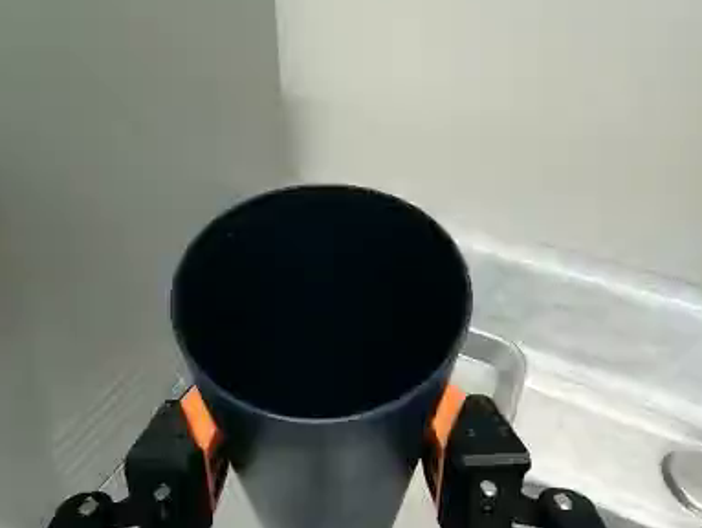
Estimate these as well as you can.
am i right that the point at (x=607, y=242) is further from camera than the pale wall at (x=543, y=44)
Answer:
yep
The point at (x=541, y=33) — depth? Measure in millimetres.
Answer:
roughly 316 millimetres
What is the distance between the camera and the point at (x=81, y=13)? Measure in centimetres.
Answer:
roughly 18.9 centimetres
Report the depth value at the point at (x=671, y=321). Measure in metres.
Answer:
roughly 0.357 metres
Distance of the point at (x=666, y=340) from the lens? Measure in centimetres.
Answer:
roughly 36.5 centimetres
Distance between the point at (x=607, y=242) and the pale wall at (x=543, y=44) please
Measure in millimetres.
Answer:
roughly 161 millimetres
